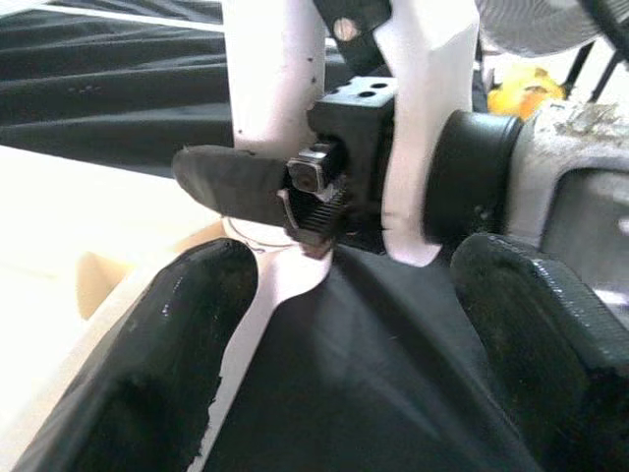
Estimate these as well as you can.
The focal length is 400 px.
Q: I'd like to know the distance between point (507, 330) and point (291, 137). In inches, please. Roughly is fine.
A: Around 4in
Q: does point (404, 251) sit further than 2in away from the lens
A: Yes
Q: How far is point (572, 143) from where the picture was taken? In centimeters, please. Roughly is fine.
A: Around 9cm
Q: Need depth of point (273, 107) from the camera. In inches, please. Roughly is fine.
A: Around 5in
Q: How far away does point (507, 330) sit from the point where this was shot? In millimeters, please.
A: Around 76mm
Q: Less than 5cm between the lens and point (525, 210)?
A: No
